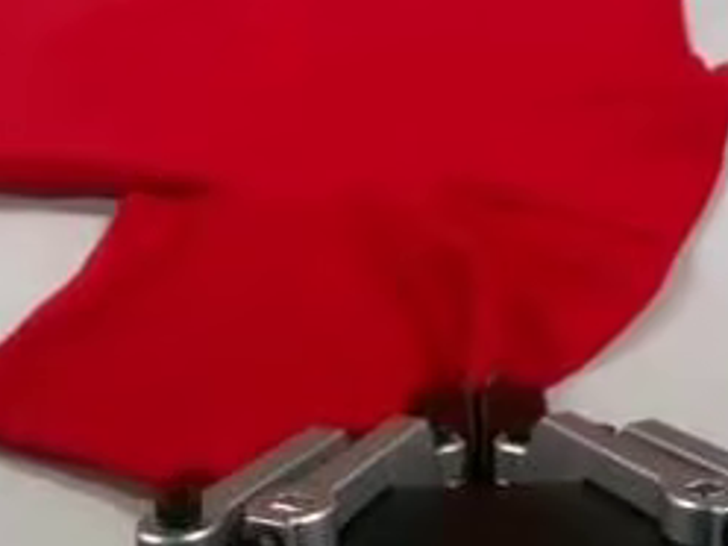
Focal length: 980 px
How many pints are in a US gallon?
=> Eight pints
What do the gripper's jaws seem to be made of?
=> Mostly metal, with dark tips
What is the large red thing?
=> A piece of clothing, likely a shirt
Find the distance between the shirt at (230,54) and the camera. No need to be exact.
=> About 0.41m.
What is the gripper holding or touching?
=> Its fingertips seem to be pinching the edge of the red fabric.
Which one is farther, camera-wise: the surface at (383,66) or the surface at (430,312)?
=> The surface at (383,66).
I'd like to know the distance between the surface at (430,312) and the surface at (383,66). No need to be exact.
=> About 0.16m.
